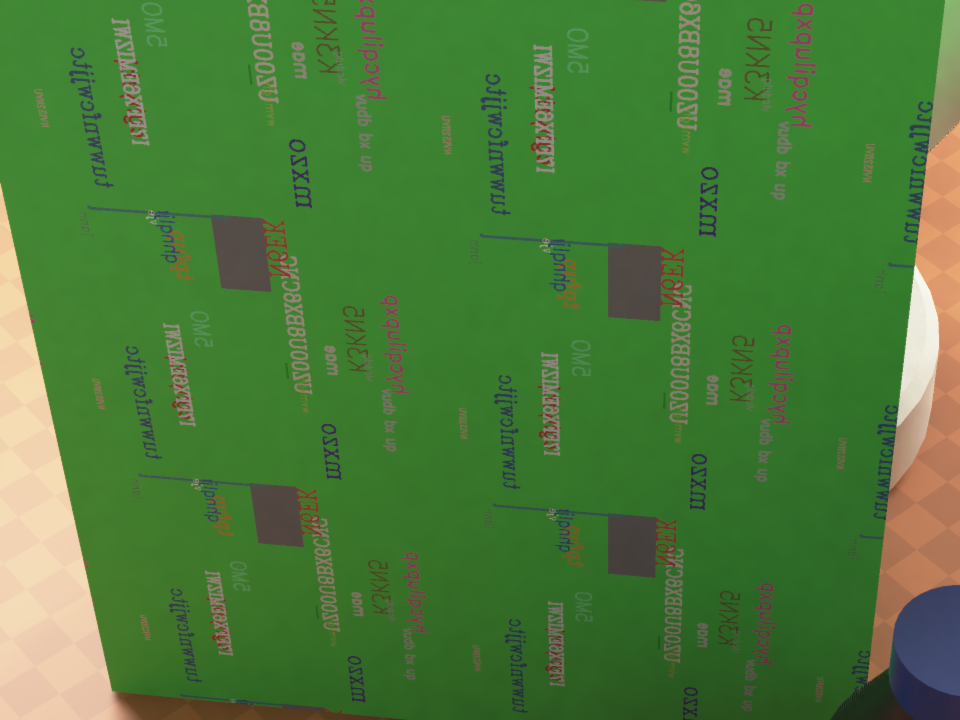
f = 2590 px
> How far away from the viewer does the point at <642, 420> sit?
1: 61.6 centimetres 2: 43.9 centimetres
1
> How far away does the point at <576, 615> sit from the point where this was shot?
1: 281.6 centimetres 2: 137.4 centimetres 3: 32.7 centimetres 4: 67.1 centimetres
4
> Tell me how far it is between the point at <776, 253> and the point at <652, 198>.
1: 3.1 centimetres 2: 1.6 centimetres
1
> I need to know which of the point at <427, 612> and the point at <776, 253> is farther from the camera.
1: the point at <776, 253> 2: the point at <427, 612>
2
